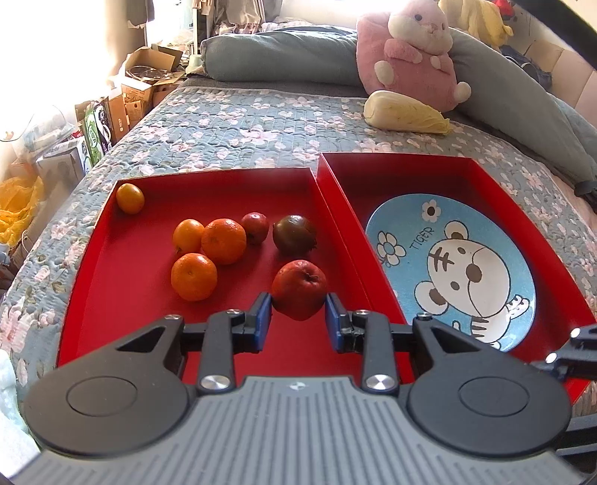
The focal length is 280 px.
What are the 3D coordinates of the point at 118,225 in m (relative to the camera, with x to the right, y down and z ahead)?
(-0.201, -0.011, 0.263)

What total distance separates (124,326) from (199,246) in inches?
3.92

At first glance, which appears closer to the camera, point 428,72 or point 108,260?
point 108,260

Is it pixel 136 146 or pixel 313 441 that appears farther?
pixel 136 146

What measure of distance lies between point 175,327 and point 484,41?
6.655ft

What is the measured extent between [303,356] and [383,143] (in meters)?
0.404

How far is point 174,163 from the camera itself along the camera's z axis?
1.204ft

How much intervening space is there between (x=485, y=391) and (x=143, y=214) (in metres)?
0.327

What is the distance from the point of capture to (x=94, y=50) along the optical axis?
1068mm

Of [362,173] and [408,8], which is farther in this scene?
[408,8]

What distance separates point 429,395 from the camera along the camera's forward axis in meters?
0.051

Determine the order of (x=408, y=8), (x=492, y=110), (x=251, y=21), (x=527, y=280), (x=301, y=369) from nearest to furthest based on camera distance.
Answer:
(x=301, y=369)
(x=527, y=280)
(x=408, y=8)
(x=492, y=110)
(x=251, y=21)

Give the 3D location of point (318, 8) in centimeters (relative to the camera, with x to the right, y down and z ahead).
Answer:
(15.8, -183.4, 170.7)

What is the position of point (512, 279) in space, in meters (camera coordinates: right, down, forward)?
(0.240, 0.051, 0.244)

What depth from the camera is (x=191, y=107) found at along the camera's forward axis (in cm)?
52.2

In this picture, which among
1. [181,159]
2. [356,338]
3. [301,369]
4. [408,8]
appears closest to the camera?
[356,338]

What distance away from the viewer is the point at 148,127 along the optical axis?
0.444 m

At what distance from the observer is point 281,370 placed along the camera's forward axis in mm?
185

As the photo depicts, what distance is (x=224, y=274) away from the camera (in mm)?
241

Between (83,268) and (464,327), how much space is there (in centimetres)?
34.7

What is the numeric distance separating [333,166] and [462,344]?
253 mm

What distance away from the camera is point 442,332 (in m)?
0.081

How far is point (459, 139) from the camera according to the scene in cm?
54.2
